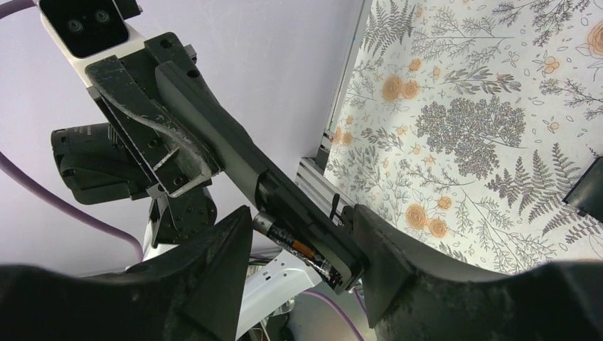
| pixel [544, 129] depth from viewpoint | 13 in |
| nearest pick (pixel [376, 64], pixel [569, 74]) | Pixel [569, 74] |
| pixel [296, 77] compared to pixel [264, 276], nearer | Pixel [264, 276] |
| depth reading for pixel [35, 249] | 23 in |
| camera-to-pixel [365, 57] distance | 23 in |
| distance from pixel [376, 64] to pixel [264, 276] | 16 in |
